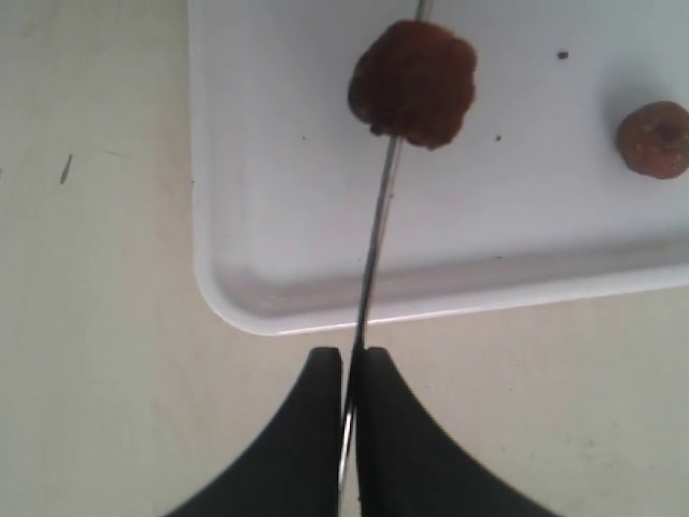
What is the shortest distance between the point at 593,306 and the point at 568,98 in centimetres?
8.0

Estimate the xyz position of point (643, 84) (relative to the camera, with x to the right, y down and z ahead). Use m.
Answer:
(0.113, -0.058, 0.201)

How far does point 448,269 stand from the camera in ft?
0.62

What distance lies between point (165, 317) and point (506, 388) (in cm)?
12.5

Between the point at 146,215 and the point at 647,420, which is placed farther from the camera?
the point at 146,215

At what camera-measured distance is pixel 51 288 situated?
0.21m

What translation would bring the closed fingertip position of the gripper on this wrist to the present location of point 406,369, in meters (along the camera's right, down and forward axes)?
(0.020, 0.011, 0.062)

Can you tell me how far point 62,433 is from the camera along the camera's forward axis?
7.58 inches

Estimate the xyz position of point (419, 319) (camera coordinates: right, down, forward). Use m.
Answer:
(0.027, 0.029, 0.186)

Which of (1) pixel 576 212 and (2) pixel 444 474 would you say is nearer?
(2) pixel 444 474

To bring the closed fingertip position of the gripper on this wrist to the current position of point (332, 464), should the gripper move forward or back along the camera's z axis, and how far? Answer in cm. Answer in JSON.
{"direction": "back", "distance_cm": 4.8}

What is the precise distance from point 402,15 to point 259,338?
0.479ft

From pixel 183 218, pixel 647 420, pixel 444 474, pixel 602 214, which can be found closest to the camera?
pixel 444 474

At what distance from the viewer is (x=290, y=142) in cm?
21.6

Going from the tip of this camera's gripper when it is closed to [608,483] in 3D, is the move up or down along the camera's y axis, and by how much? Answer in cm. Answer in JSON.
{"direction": "down", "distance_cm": 4.1}

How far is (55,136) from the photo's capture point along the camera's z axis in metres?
0.24

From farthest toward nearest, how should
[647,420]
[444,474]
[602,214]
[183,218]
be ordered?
1. [183,218]
2. [602,214]
3. [647,420]
4. [444,474]

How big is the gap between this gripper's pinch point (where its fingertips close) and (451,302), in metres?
0.07

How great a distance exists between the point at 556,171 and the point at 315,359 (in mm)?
131

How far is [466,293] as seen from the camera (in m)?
0.18

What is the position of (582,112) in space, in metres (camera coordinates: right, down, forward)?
(0.090, -0.047, 0.201)

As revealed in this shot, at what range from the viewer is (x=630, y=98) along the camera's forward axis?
0.656 ft

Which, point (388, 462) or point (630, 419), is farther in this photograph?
point (630, 419)

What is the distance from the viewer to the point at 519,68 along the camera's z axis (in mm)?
211

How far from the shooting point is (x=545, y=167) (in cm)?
19.7

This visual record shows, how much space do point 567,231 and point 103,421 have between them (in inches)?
7.02

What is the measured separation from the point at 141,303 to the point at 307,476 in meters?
0.15
